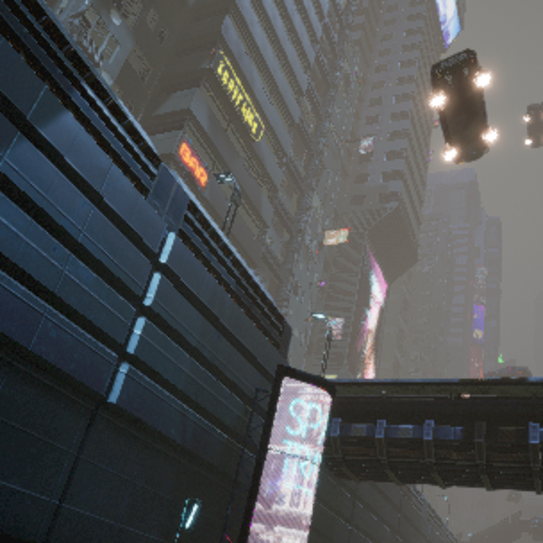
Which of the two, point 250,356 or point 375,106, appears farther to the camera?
point 375,106

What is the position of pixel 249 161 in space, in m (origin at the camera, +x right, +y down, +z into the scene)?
(-1.08, -6.20, 35.07)

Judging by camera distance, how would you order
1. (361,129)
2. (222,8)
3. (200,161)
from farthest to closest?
(361,129), (222,8), (200,161)

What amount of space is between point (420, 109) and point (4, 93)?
67.1 meters

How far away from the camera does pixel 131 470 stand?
387 inches

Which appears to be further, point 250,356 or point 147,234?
point 250,356

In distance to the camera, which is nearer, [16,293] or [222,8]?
[16,293]

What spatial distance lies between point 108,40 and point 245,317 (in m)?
19.0

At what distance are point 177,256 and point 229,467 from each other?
4.63m

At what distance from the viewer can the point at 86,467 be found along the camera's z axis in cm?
899

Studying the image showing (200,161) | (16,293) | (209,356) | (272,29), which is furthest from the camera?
(272,29)

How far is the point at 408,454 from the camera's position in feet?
48.4

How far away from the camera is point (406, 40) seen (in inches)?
2889

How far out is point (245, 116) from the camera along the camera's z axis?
111 ft

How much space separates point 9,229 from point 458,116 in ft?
56.2

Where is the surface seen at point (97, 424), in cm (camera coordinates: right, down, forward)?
(-276, 250, 929)

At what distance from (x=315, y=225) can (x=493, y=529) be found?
40.7m

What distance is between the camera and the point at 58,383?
8.75m

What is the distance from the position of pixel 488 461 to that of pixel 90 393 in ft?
33.4

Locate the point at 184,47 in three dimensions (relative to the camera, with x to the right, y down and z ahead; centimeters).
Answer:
(-451, -1209, 3431)

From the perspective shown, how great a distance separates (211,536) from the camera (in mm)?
11606

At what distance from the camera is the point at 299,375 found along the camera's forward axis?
13.8 meters

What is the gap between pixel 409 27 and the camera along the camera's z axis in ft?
245
